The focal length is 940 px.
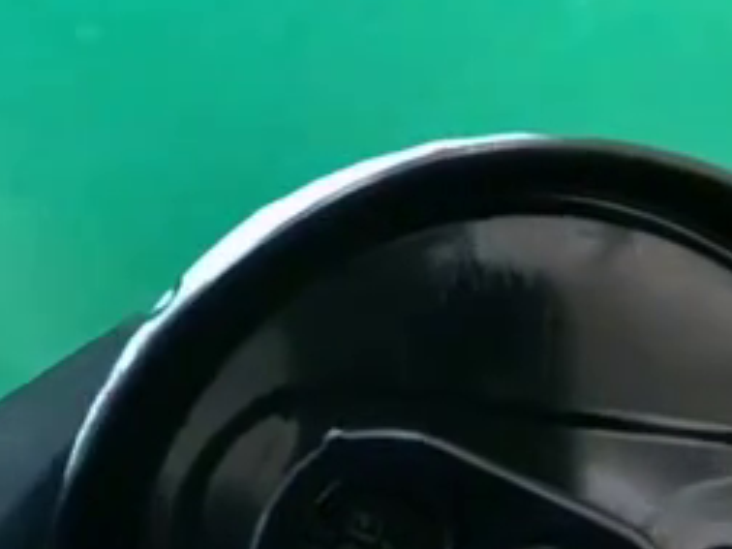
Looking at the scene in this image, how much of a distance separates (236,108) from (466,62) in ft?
0.194

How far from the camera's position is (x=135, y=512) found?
0.074 m

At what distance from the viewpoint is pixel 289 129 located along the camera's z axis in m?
0.237

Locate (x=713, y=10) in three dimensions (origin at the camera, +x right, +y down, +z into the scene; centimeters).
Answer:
(8.7, -6.7, 23.5)

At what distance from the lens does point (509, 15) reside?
0.771ft

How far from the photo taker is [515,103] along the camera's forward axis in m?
0.235

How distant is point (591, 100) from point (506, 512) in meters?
0.180

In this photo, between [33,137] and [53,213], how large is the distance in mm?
20

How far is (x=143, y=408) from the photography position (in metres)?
0.075

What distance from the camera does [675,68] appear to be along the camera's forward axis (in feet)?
0.770

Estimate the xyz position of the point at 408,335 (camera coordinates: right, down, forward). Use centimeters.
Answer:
(0.3, 0.5, 7.6)

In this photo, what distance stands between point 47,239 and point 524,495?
19.2 centimetres

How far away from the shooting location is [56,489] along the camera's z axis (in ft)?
0.238

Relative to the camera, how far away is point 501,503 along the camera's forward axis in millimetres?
72

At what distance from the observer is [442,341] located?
3.01 inches

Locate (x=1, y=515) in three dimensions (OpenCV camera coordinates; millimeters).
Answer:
(-24, 16, 63)
